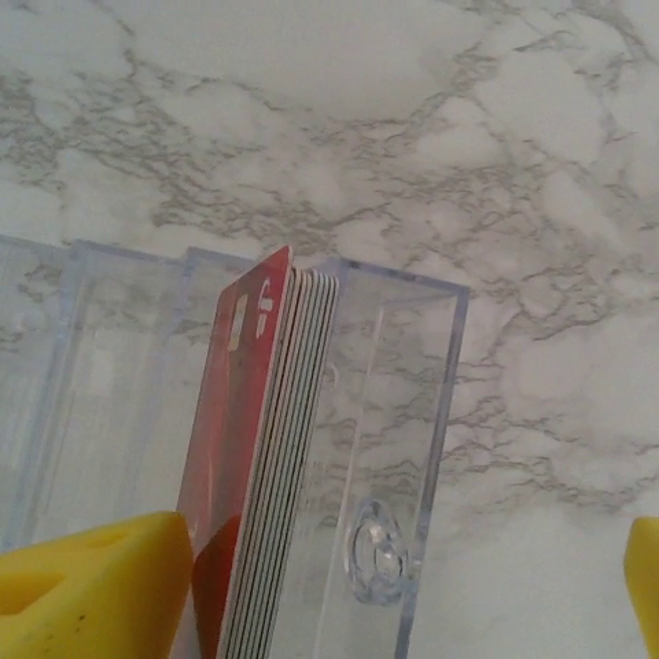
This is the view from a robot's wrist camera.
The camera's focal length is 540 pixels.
Relative to my fingers, the red credit card near <231, 408> is on my left.
